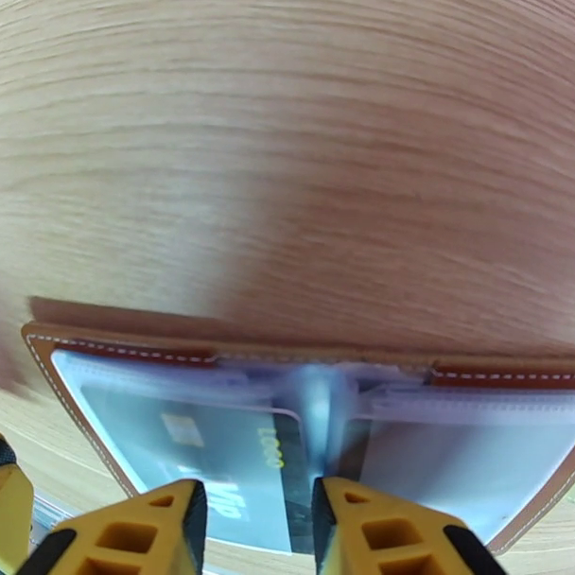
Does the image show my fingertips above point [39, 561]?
Yes.
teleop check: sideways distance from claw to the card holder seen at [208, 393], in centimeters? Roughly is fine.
Just about 1 centimeter left.
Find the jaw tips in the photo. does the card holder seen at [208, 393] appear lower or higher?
The card holder seen at [208, 393] is higher in the photo.
